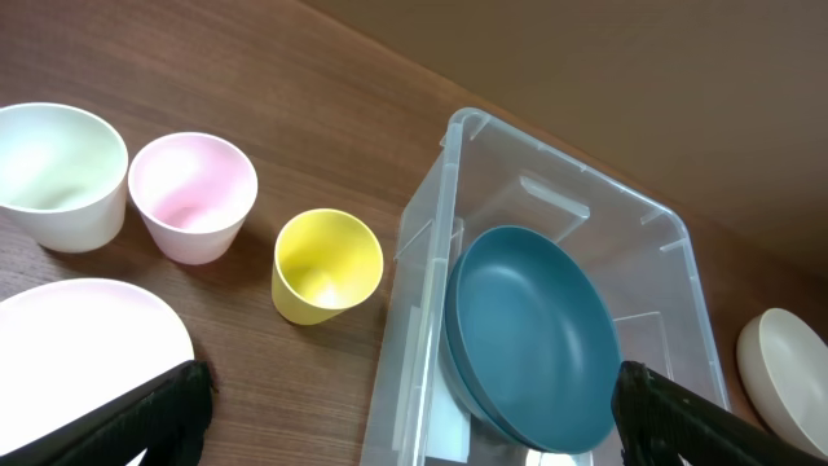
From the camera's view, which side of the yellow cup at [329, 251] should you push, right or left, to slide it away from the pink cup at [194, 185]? left
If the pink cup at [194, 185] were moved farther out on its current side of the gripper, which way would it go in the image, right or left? left
